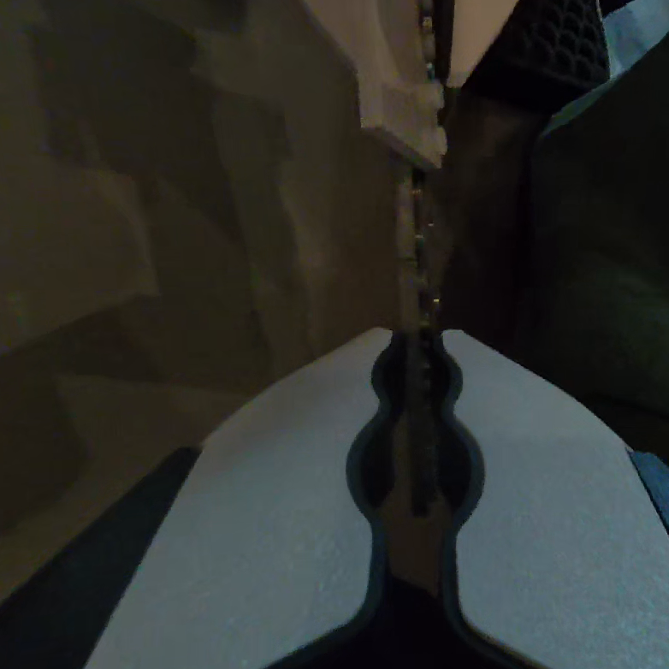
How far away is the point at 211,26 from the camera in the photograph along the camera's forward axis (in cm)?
22.9

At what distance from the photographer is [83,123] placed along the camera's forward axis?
0.636ft

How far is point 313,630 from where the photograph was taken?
68 millimetres

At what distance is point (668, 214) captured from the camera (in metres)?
0.24

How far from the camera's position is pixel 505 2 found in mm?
119

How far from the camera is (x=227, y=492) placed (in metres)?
0.09

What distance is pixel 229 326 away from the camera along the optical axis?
0.21m
